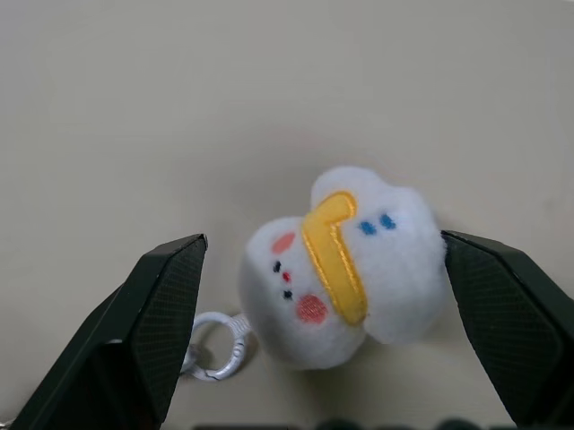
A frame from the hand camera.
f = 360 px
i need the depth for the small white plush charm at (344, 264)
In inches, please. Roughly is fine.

4 inches.

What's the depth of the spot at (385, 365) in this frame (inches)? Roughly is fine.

4 inches.

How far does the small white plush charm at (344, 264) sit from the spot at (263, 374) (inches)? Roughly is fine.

2 inches.

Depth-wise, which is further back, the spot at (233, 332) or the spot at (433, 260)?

The spot at (233, 332).

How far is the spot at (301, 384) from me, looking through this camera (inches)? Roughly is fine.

4 inches.

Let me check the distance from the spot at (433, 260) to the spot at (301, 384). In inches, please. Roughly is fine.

2 inches.

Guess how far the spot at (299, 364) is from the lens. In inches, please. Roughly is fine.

4 inches.

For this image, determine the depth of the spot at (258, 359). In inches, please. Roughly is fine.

4 inches.

